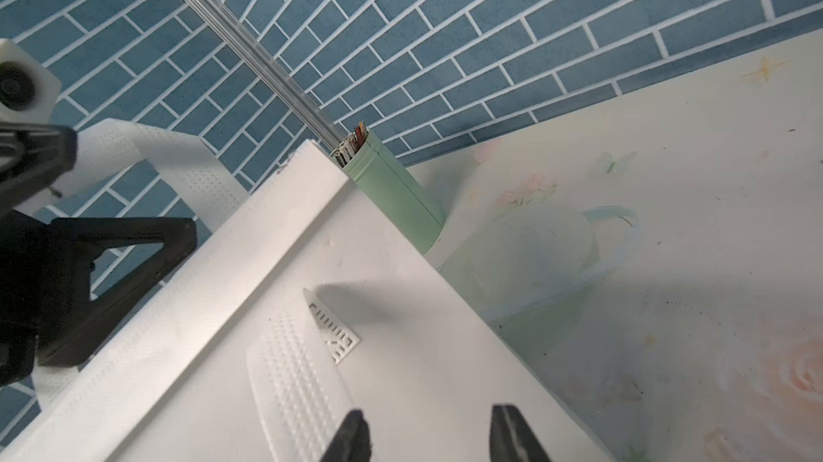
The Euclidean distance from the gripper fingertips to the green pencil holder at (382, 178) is 41.8cm.
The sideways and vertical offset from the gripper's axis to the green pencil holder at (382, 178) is 5.3cm to the left and 11.7cm down.
